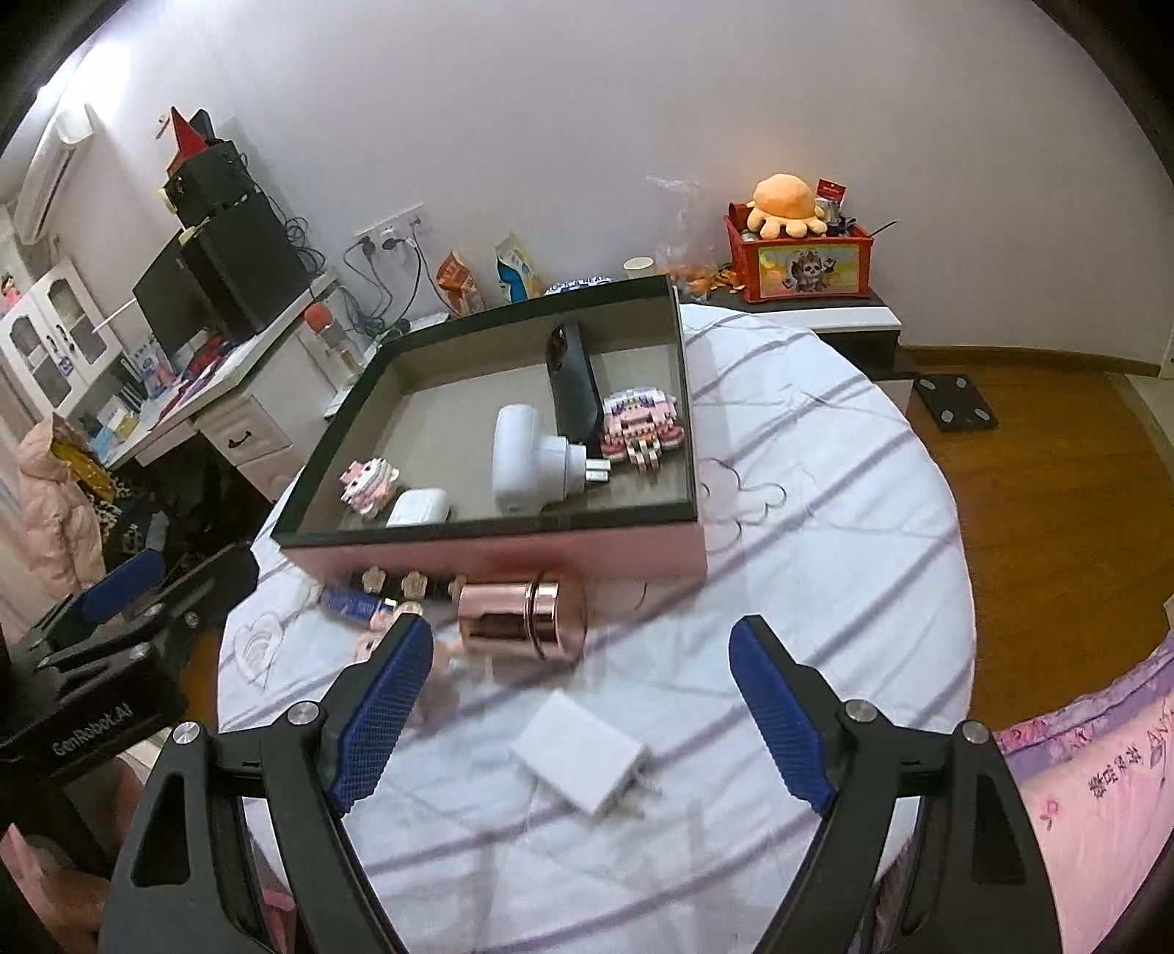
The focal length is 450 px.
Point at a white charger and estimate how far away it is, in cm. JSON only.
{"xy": [579, 759], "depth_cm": 16.6}
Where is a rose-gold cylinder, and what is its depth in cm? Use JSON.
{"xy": [521, 621], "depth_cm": 19.8}
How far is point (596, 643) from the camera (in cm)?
21.9
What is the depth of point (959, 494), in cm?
87.9
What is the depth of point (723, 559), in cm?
22.7
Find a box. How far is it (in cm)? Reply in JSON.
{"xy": [664, 553], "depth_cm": 21.2}
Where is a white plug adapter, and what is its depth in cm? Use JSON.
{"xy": [525, 458], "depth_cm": 24.5}
